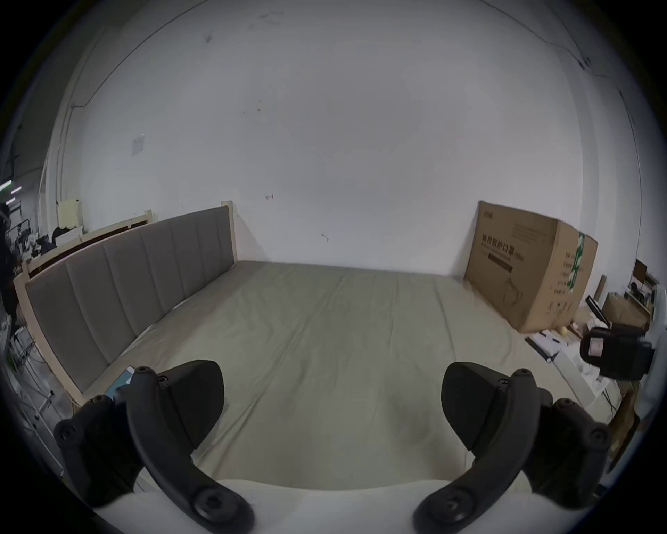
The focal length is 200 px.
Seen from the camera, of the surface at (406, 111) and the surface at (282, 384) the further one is the surface at (406, 111).
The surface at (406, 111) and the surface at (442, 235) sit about 0.733 metres from each other.
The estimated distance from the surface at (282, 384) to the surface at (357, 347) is 0.241 metres.
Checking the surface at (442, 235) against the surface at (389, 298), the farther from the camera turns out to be the surface at (442, 235).
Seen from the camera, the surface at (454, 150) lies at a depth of 0.844 metres.
